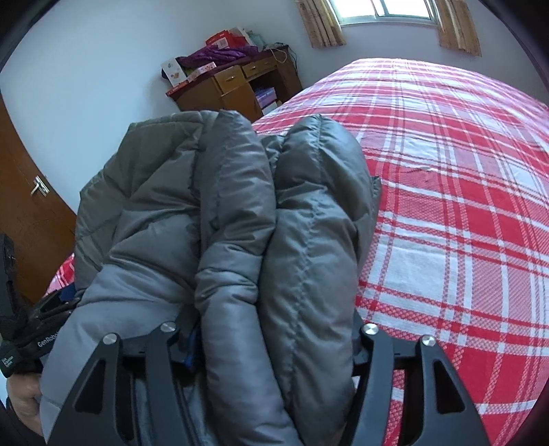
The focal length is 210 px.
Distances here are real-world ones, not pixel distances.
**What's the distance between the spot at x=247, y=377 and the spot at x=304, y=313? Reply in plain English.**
Straight-line distance, the spot at x=247, y=377 to the spot at x=304, y=313: 1.4 in.

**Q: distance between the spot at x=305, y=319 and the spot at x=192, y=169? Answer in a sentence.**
The distance of the spot at x=305, y=319 from the spot at x=192, y=169 is about 5.0 in.

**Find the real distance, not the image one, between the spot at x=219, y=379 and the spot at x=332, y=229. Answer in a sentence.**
The actual distance between the spot at x=219, y=379 and the spot at x=332, y=229 is close to 3.3 in.

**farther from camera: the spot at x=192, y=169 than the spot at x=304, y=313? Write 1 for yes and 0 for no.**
1

